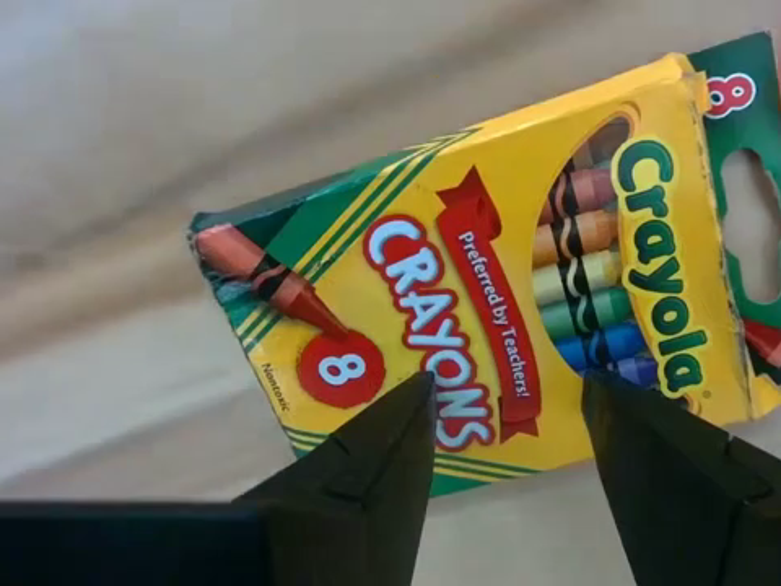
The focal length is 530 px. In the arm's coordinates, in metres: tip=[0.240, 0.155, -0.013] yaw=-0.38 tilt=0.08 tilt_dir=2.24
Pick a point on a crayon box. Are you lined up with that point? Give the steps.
Crayon box: pixel (497, 279)
Where the gripper would land: (518, 389)
Error right in the image ≈ -0.004 m
Error up in the image ≈ 0.026 m
Image right, in the arm's axes = (cos(yaw), sin(yaw)) = (cos(-0.38), sin(-0.38)) = (0.929, -0.371)
Image up, in the arm's axes = (-sin(yaw), cos(yaw)) = (0.371, 0.929)
Move = error right × image right + error up × image up = -0.004 × (0.929, -0.371) + 0.026 × (0.371, 0.929) = (0.006, 0.026) m
Goal = tip + move = (0.240, 0.155) + (0.006, 0.026) = (0.246, 0.181) m
Distance to move = √(0.006² + 0.026²) = 0.027 m
Lined up (within 0.02 m)? 0.027 ≥ 0.02, so no
